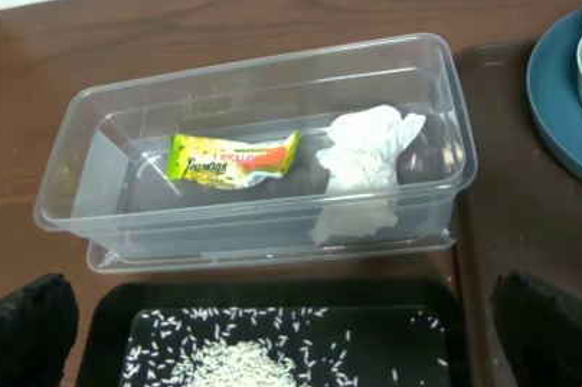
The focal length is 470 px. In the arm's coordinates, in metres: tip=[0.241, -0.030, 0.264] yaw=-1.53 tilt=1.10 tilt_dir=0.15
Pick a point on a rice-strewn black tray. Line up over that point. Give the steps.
Rice-strewn black tray: at (398, 315)
Spot straight below the gripper: below the picture
Offset right in the picture ≈ 0.030 m
Offset up in the picture ≈ 0.064 m
Picture right, in the arm's axes = (cos(yaw), sin(yaw)) = (cos(-1.53), sin(-1.53)) = (0.041, -0.999)
Picture up, in the arm's axes = (-sin(yaw), cos(yaw)) = (0.999, 0.041)
Move = offset right · picture right + offset up · picture up = 0.030 · (0.041, -0.999) + 0.064 · (0.999, 0.041) = (0.065, -0.027) m
New position = tip + move = (0.241, -0.030) + (0.065, -0.027) = (0.306, -0.057) m
Length of the move = √(0.065² + (-0.027)²) = 0.070 m
Lined up already (within 0.02 m)? 0.070 ≥ 0.02, so no
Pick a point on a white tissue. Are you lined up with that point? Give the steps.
White tissue: at (372, 133)
Spot straight below the gripper: below the picture
Offset right in the picture ≈ 0.028 m
Offset up in the picture ≈ 0.204 m
Picture right, in the arm's axes = (cos(yaw), sin(yaw)) = (cos(-1.53), sin(-1.53)) = (0.041, -0.999)
Picture up, in the arm's axes = (-sin(yaw), cos(yaw)) = (0.999, 0.041)
Move = offset right · picture right + offset up · picture up = 0.028 · (0.041, -0.999) + 0.204 · (0.999, 0.041) = (0.205, -0.020) m
New position = tip + move = (0.241, -0.030) + (0.205, -0.020) = (0.446, -0.050) m
Length of the move = √(0.205² + (-0.020)²) = 0.206 m
Lined up (within 0.02 m)? 0.206 ≥ 0.02, so no
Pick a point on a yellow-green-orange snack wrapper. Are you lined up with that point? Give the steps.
Yellow-green-orange snack wrapper: at (225, 164)
Spot straight below the gripper: below the picture
Offset right in the picture ≈ -0.105 m
Offset up in the picture ≈ 0.197 m
Picture right, in the arm's axes = (cos(yaw), sin(yaw)) = (cos(-1.53), sin(-1.53)) = (0.041, -0.999)
Picture up, in the arm's axes = (-sin(yaw), cos(yaw)) = (0.999, 0.041)
Move = offset right · picture right + offset up · picture up = -0.105 · (0.041, -0.999) + 0.197 · (0.999, 0.041) = (0.192, 0.113) m
New position = tip + move = (0.241, -0.030) + (0.192, 0.113) = (0.433, 0.083) m
Length of the move = √(0.192² + 0.113²) = 0.223 m
Lined up (within 0.02 m)? 0.223 ≥ 0.02, so no
